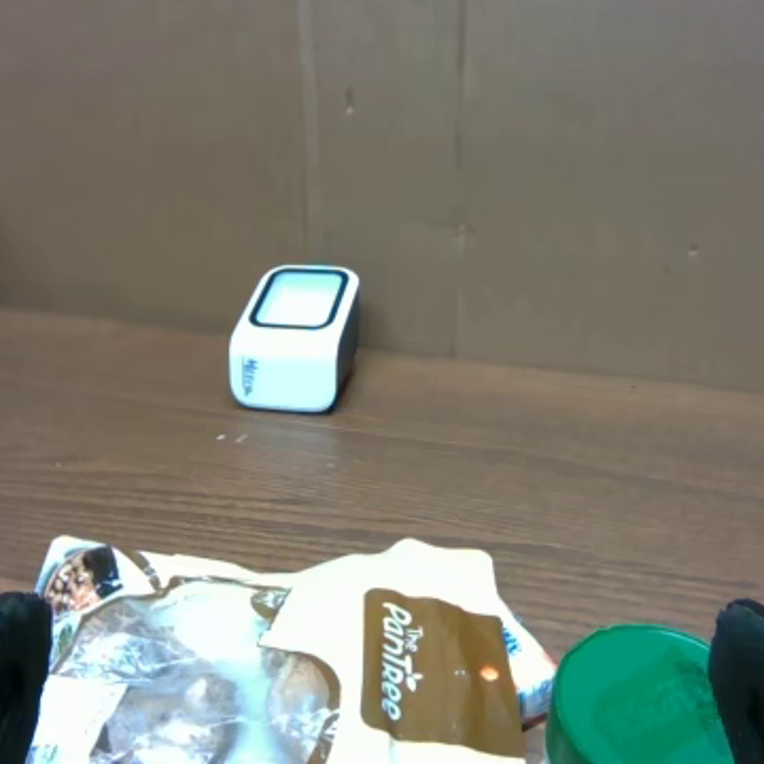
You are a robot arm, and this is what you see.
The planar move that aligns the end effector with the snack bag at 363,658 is 1 cm to the left and 15 cm down.
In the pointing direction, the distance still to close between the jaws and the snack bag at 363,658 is 13 cm.
